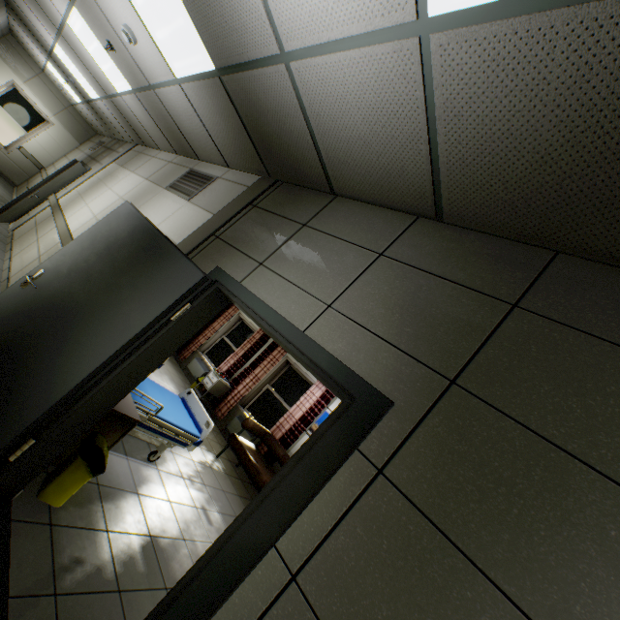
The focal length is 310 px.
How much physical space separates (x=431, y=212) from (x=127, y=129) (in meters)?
7.58

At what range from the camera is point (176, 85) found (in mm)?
3357

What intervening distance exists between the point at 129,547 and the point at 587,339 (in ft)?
11.8

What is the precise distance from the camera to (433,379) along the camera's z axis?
1389mm

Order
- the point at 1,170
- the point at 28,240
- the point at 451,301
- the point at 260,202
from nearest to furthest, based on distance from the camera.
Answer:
the point at 451,301
the point at 260,202
the point at 28,240
the point at 1,170

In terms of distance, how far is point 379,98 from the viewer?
1641 mm

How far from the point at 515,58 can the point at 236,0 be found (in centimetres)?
171

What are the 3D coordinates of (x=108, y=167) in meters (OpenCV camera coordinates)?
(-4.54, -3.21, 6.97)

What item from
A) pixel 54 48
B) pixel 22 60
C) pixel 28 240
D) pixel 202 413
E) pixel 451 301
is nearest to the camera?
pixel 451 301

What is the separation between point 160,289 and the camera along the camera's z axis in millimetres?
2457

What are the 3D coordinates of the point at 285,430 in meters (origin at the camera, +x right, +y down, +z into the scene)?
(-0.54, 2.63, 6.77)

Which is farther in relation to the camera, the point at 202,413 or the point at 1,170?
the point at 1,170

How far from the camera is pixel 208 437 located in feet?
21.5

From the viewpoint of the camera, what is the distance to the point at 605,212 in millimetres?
1253

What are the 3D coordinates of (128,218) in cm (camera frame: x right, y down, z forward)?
(-172, -87, 294)

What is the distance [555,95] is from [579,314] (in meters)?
0.86

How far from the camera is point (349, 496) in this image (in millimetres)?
1230

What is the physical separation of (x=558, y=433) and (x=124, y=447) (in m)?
4.34

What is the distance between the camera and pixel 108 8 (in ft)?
10.6

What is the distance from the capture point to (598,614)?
2.75 ft

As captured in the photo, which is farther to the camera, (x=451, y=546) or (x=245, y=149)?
(x=245, y=149)

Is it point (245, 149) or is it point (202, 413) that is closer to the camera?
point (245, 149)

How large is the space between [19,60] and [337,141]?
13.4 meters
